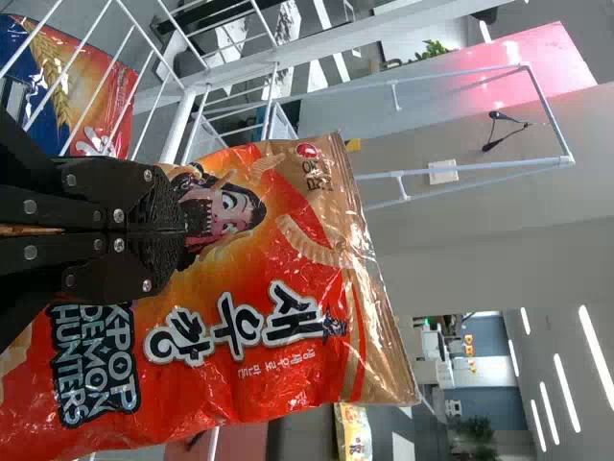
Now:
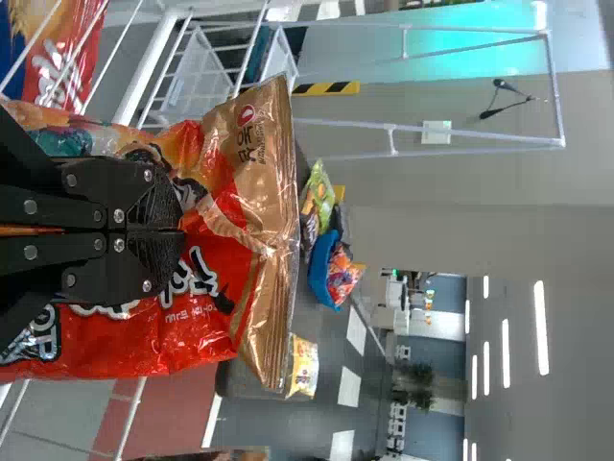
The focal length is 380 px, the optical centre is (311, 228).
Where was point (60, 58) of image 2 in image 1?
[99, 141]
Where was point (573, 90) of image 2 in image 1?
[567, 110]
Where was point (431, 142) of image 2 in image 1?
[439, 182]
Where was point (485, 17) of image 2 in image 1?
[465, 62]
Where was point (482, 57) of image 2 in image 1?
[470, 96]
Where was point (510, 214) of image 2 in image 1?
[537, 238]
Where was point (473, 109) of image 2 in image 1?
[474, 144]
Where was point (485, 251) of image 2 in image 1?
[520, 280]
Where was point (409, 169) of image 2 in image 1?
[424, 211]
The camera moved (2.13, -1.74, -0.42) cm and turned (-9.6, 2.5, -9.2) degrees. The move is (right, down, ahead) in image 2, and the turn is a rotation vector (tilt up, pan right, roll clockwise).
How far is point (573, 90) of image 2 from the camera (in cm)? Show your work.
Match in image 1: (567, 110)
Lens distortion: small
With the camera's turn undone = (567, 110) rotated by (9.6, -2.5, 9.2) degrees = (579, 85)
Shift in x = 579 − 573 = 6 px, too small to triangulate
Estimated depth ≈ 149.4 cm
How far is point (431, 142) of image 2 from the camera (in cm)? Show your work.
Match in image 1: (439, 182)
Lens distortion: small
With the camera's turn undone = (439, 182) rotated by (9.6, -2.5, 9.2) degrees = (435, 137)
Shift in y = 137 − 142 = -5 px, too small to triangulate
Estimated depth ≈ 157.5 cm
